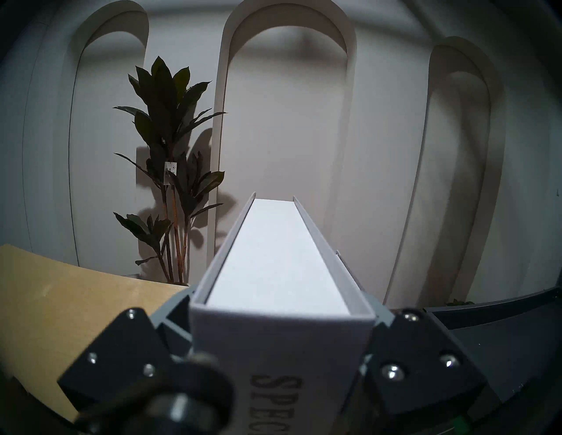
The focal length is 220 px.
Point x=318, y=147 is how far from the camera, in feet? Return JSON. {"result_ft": 4.7}
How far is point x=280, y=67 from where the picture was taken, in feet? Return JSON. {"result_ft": 4.3}
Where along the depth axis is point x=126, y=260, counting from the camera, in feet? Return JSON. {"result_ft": 5.4}
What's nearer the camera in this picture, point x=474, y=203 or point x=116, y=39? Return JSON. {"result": "point x=116, y=39"}
